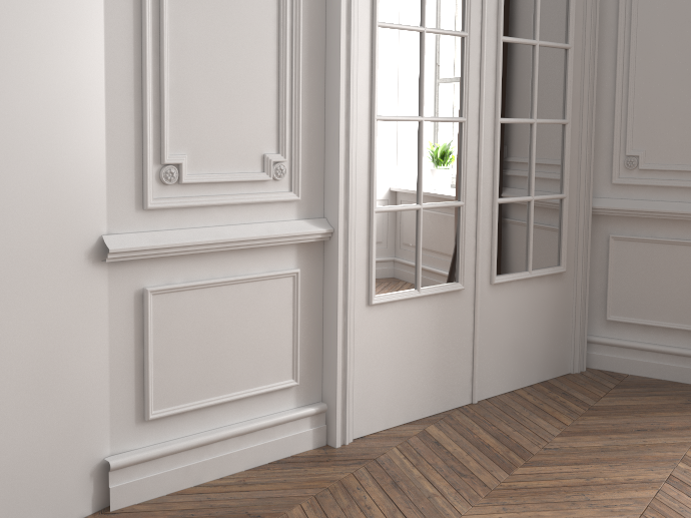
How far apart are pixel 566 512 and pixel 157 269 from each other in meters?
1.43

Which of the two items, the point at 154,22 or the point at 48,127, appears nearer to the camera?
the point at 48,127

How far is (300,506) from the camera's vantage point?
107 inches

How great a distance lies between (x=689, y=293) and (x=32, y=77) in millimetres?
2982

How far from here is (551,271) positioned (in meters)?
3.96

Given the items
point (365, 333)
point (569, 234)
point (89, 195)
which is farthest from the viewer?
point (569, 234)

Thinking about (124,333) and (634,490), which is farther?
(634,490)

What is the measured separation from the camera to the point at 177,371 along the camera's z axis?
2.80 meters

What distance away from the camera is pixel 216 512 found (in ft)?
8.76

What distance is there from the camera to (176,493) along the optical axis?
2.80m

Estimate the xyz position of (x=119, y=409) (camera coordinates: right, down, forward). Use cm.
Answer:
(-68, 45, 269)

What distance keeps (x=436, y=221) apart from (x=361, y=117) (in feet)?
1.87

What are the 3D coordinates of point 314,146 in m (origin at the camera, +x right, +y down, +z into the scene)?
(-0.11, -0.39, 3.06)

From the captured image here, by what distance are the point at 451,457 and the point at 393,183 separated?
995 millimetres

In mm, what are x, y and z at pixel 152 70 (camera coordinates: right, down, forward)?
(-574, -561, 2613)

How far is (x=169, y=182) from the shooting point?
8.82ft

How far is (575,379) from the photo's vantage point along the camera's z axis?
408 cm

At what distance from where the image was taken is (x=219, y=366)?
290cm

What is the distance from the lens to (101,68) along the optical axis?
2503 millimetres

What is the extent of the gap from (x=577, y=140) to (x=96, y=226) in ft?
7.67

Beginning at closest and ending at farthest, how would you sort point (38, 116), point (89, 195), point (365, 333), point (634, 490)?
1. point (38, 116)
2. point (89, 195)
3. point (634, 490)
4. point (365, 333)

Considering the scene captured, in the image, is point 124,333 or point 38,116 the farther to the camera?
point 124,333

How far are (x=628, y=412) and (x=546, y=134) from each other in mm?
1216
